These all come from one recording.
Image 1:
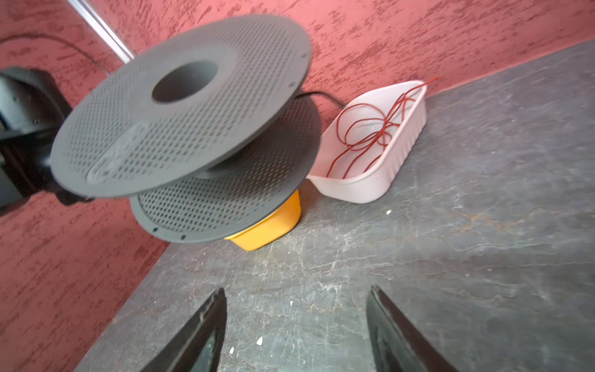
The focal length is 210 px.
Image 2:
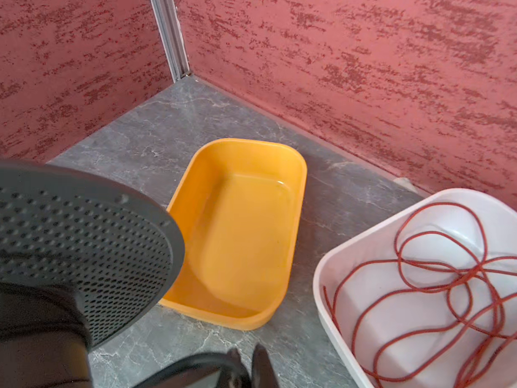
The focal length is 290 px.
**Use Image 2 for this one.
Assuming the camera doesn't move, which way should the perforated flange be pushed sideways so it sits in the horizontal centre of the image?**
right

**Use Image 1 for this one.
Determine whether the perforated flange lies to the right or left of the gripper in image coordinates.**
left

